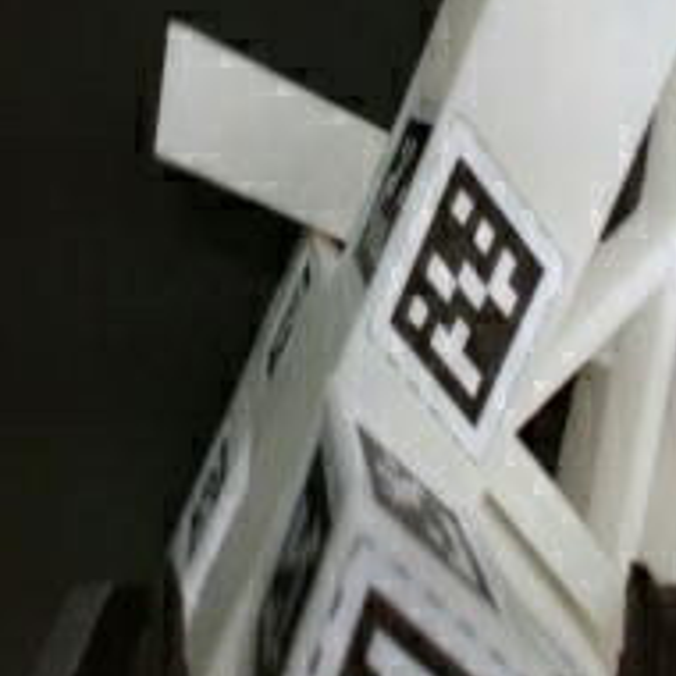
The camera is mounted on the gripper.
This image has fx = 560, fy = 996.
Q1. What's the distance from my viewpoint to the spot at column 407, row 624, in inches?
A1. 2.8 in.

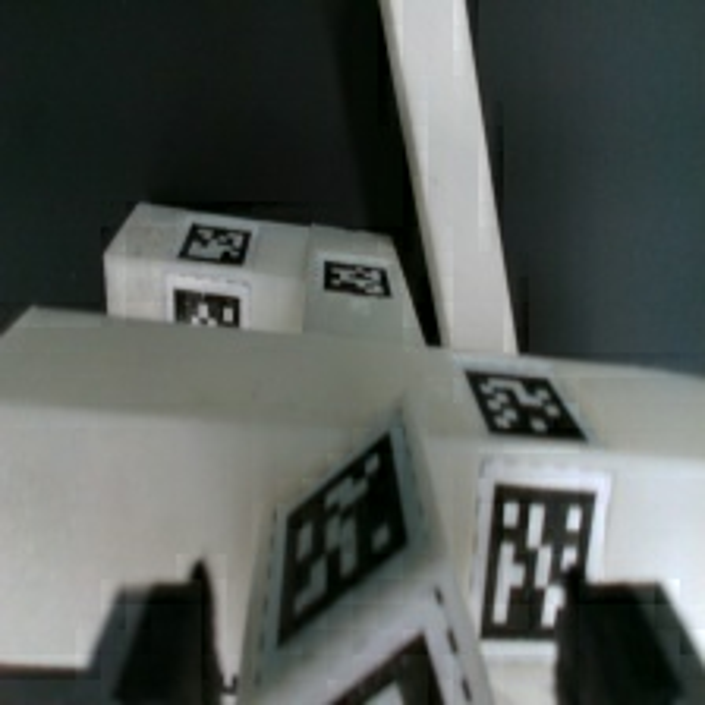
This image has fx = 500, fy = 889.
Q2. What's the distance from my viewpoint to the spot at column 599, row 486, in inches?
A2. 3.8 in.

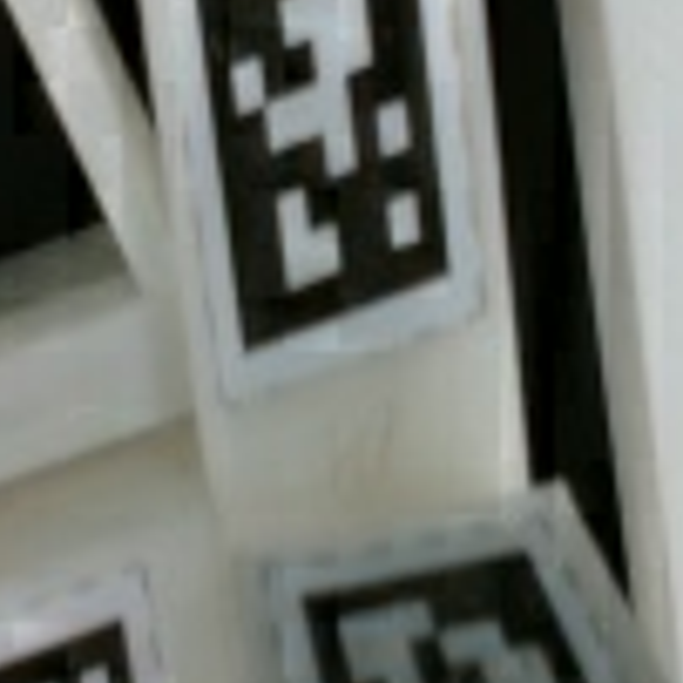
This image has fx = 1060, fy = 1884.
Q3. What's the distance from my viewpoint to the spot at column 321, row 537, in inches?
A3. 4.0 in.

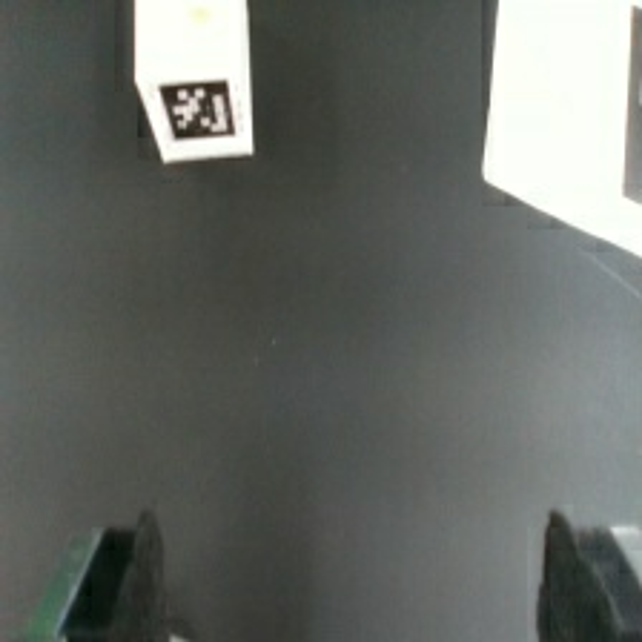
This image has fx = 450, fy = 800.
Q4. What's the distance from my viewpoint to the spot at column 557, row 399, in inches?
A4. 6.1 in.

